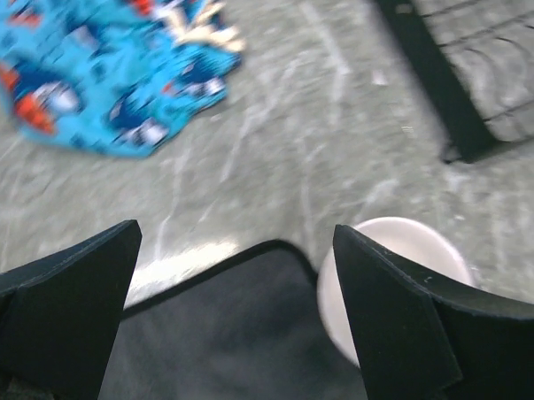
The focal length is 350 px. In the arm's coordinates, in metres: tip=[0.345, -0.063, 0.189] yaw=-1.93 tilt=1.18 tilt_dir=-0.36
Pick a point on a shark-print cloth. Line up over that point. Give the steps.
Shark-print cloth: at (104, 63)
Where the gripper would land: (241, 264)
Offset right in the picture ≈ -0.133 m
Offset up in the picture ≈ 0.181 m
Picture right, in the arm's axes = (cos(yaw), sin(yaw)) = (cos(-1.93), sin(-1.93)) = (-0.352, -0.936)
Picture up, in the arm's axes = (-sin(yaw), cos(yaw)) = (0.936, -0.352)
Move = offset right × picture right + offset up × picture up = -0.133 × (-0.352, -0.936) + 0.181 × (0.936, -0.352) = (0.216, 0.061) m
New position = tip + move = (0.345, -0.063) + (0.216, 0.061) = (0.561, -0.002) m
Length of the move = √(0.216² + 0.061²) = 0.224 m
Lined up before the move (within 0.02 m)? 0.224 ≥ 0.02, so no
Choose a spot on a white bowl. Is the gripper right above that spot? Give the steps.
White bowl: at (408, 238)
Where the gripper would land: (241, 264)
Offset right in the picture ≈ 0.135 m
Offset up in the picture ≈ 0.019 m
Picture right, in the arm's axes = (cos(yaw), sin(yaw)) = (cos(-1.93), sin(-1.93)) = (-0.352, -0.936)
Picture up, in the arm's axes = (-sin(yaw), cos(yaw)) = (0.936, -0.352)
Move = offset right × picture right + offset up × picture up = 0.135 × (-0.352, -0.936) + 0.019 × (0.936, -0.352) = (-0.030, -0.133) m
New position = tip + move = (0.345, -0.063) + (-0.030, -0.133) = (0.315, -0.196) m
Length of the move = √((-0.030)² + (-0.133)²) = 0.136 m
Lined up (within 0.02 m)? 0.136 ≥ 0.02, so no
